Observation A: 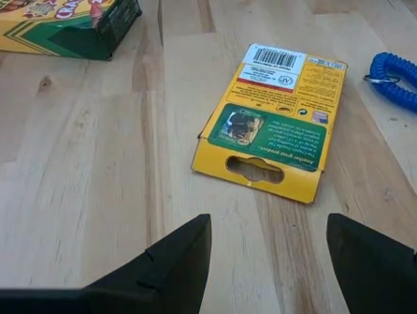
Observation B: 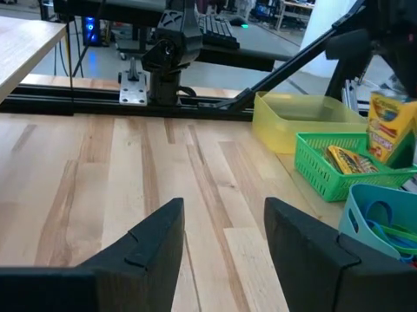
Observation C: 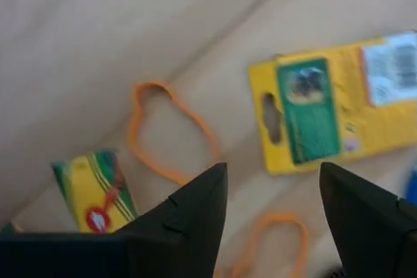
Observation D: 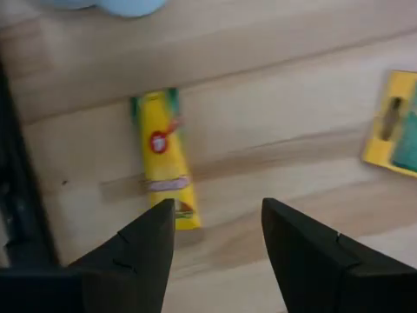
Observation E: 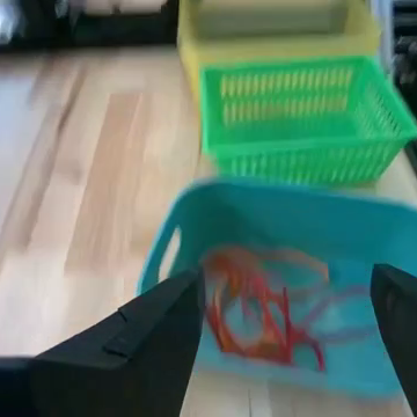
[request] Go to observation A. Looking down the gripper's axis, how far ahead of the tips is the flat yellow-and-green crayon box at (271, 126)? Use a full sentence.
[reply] The approach depth from the fingertips to the flat yellow-and-green crayon box at (271, 126) is about 76 millimeters.
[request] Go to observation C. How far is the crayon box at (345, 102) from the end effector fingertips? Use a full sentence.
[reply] The crayon box at (345, 102) sits 87 millimeters from the gripper's fingertips.
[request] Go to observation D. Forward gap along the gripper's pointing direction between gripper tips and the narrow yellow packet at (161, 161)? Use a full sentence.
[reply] Depth-wise, along the approach, the narrow yellow packet at (161, 161) lies in front of the fingers by 79 millimeters.
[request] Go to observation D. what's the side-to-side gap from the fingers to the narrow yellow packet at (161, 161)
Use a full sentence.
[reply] To line the gripper up with the narrow yellow packet at (161, 161), it needs to move 33 millimeters left.
